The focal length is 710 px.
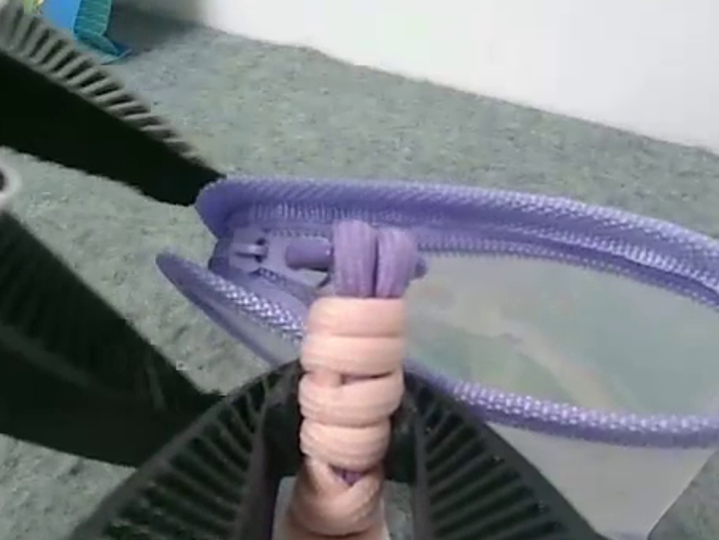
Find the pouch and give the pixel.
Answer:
(538,331)

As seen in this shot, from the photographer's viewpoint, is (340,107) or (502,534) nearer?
(502,534)

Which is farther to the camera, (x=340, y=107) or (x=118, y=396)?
(x=340, y=107)

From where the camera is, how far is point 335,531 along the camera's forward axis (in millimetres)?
112

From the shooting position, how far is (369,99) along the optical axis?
53.9 centimetres

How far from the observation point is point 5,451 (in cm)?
32.7

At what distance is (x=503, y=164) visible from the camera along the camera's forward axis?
0.476m

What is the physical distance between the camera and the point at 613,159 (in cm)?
47.9

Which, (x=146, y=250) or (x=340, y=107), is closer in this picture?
(x=146, y=250)

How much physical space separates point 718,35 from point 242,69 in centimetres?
34.8

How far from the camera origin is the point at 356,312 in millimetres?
111

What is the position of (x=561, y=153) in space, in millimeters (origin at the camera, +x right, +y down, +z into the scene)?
(139, -80, 485)

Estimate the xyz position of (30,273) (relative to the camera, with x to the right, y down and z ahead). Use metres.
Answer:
(-0.055, 0.001, 0.124)

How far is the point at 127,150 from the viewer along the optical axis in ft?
0.535

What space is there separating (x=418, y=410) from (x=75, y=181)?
40.6 cm

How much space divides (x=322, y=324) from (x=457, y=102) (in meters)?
0.451

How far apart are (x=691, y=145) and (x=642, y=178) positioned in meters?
0.063

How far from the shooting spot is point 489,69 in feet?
1.742
